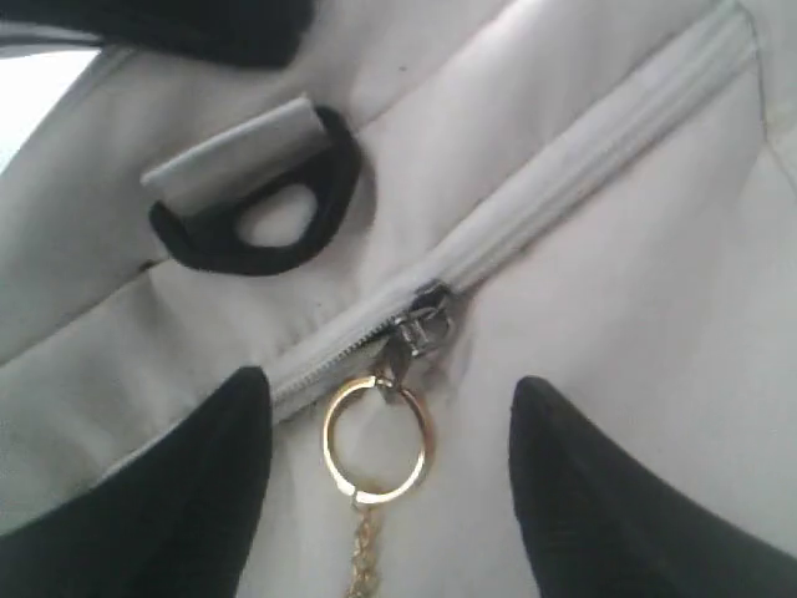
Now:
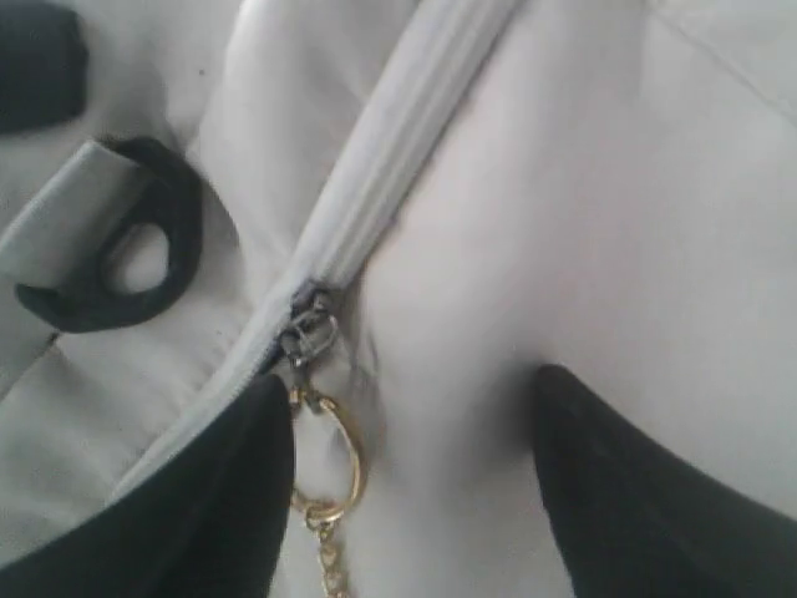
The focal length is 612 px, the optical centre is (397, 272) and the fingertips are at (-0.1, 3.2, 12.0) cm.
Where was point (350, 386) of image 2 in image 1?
[429, 384]
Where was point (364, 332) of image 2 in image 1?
[463, 339]
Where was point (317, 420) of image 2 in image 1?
[388, 407]
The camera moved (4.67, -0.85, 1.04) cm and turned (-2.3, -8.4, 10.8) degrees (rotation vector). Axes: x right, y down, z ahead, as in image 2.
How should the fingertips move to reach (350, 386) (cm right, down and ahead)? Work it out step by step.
Same point in image 1: (429, 384)
Lens distortion: small
Without the rotation = (429, 384) rotated by (2.3, 8.4, -10.8) degrees = (538, 344)
Parallax in x = 538 - 350 = 188 px
Pixels from centre = 538 - 397 = 141 px
Depth = (focal length * move right - pixels from centre * move ahead) / parallax = (612 * 4.67 - 141 * 1.04) / 188 = (2858.04 - 146.64) / 188 = 2711.4 / 188 = 14.4 cm
Right of the camera = (x - centre x) * depth / focal length = (350 - 397) * 14.4 / 612 = -1.1 cm
Down from the camera = (y - centre y) * depth / focal length = (386 - 272) * 14.4 / 612 = 2.7 cm
Offset = (right, down, depth) - fingertips = (-1.1, 2.7, 14.4) - (-0.1, 3.2, 12.0) = (-1.0, -0.5, 2.4) cm
If I closed now, would that point be between the fingertips? no
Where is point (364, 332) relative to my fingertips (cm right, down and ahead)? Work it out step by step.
Same point in image 1: (463, 339)
Lens distortion: small
Without the rotation = (463, 339) rotated by (2.3, 8.4, -10.8) degrees = (565, 293)
Parallax in x = 565 - 364 = 201 px
Pixels from centre = 565 - 397 = 168 px
Depth = (focal length * move right - pixels from centre * move ahead) / parallax = (612 * 4.67 - 168 * 1.04) / 201 = (2858.04 - 174.72) / 201 = 2683.32 / 201 = 13.3 cm
Right of the camera = (x - centre x) * depth / focal length = (364 - 397) * 13.3 / 612 = -0.7 cm
Down from the camera = (y - centre y) * depth / focal length = (332 - 272) * 13.3 / 612 = 1.3 cm
Offset = (right, down, depth) - fingertips = (-0.7, 1.3, 13.3) - (-0.1, 3.2, 12.0) = (-0.6, -1.9, 1.3) cm
If I closed now, would that point be between the fingertips? no
